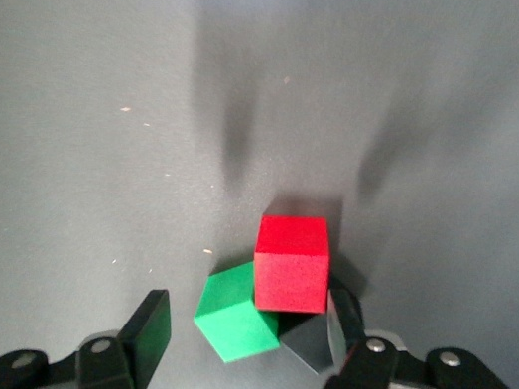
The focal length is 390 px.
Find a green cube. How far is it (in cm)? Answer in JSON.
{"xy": [239, 331], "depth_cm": 18.0}
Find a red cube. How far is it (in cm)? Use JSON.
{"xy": [293, 244], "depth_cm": 17.3}
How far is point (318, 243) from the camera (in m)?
0.174
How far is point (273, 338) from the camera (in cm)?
17.9
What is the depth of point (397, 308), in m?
0.223
